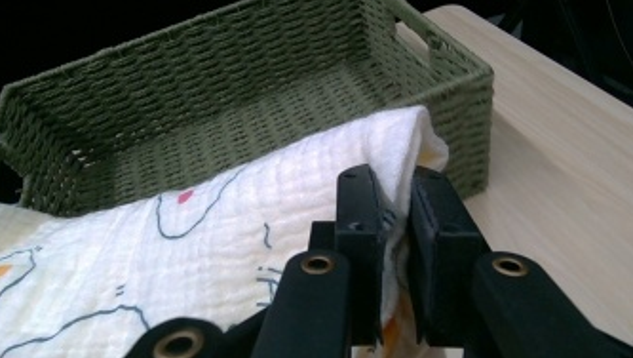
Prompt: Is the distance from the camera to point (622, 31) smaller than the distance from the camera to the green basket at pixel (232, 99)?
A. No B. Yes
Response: A

